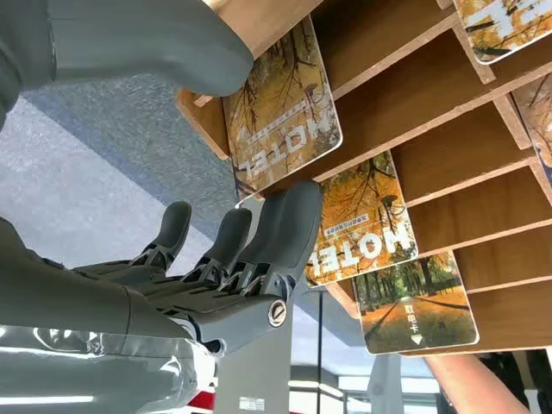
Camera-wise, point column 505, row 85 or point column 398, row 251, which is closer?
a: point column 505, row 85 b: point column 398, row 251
a
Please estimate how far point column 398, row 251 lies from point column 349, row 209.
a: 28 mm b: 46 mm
a
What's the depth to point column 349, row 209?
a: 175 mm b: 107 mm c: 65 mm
a
